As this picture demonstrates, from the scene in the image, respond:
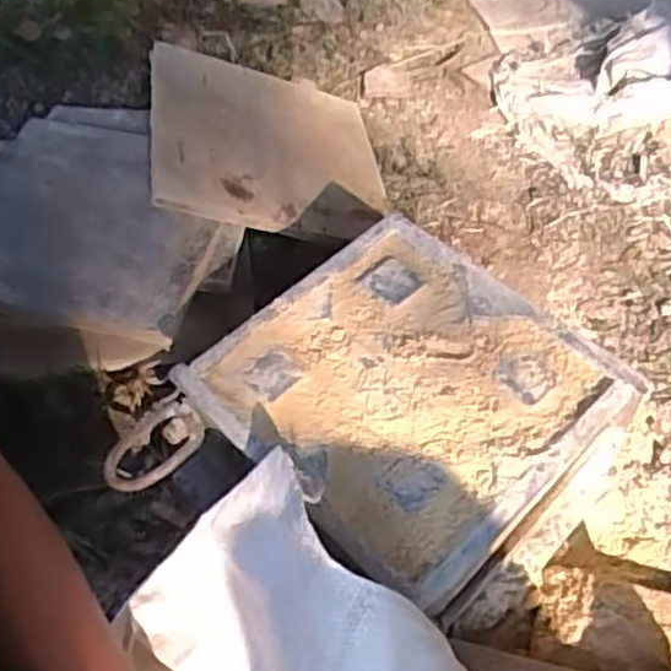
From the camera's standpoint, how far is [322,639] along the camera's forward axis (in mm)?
408

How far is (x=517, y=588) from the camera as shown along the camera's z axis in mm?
570

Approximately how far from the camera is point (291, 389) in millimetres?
532

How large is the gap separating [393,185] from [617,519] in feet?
1.373

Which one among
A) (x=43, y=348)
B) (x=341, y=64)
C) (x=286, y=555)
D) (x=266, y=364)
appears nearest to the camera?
(x=286, y=555)

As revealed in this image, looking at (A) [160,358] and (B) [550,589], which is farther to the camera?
(A) [160,358]

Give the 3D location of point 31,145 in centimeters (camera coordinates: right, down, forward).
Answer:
(-32.0, -20.0, 78.5)

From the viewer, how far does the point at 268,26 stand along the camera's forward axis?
100.7cm

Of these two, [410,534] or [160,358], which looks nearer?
[410,534]

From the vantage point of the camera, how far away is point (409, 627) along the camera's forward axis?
40.4 centimetres

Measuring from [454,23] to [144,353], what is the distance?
0.641 meters

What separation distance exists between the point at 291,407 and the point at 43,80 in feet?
2.106

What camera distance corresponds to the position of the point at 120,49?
3.234 ft

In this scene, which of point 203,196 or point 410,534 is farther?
point 203,196

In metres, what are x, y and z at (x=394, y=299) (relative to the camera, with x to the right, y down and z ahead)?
(0.043, -0.027, 0.579)

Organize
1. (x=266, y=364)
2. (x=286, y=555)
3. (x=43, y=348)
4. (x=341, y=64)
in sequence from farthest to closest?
1. (x=341, y=64)
2. (x=43, y=348)
3. (x=266, y=364)
4. (x=286, y=555)

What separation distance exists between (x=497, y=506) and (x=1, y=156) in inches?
24.73

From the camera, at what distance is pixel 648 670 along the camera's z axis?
525mm

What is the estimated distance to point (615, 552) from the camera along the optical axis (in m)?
0.604

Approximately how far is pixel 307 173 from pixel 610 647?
0.491 meters

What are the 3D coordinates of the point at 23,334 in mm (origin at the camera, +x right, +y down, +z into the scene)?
(-283, -1, 683)

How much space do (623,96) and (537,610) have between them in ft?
1.986

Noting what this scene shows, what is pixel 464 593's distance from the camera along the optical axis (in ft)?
1.659
